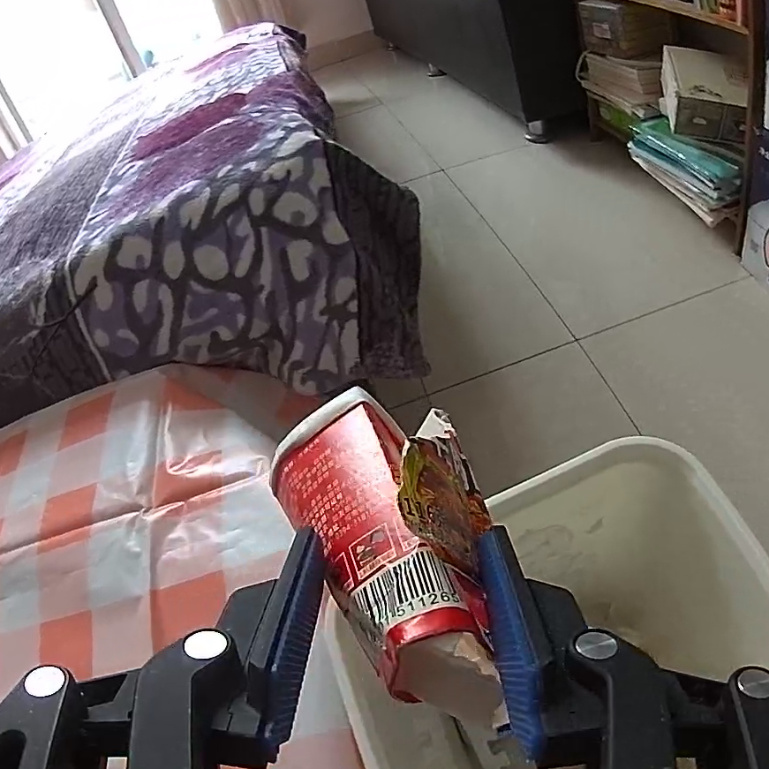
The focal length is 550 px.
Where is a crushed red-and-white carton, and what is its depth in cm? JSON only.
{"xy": [406, 591], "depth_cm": 10.2}
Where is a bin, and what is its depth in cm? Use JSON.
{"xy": [627, 524], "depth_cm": 34.3}
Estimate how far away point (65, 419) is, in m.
0.45
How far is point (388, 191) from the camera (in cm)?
50.0
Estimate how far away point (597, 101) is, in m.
0.95
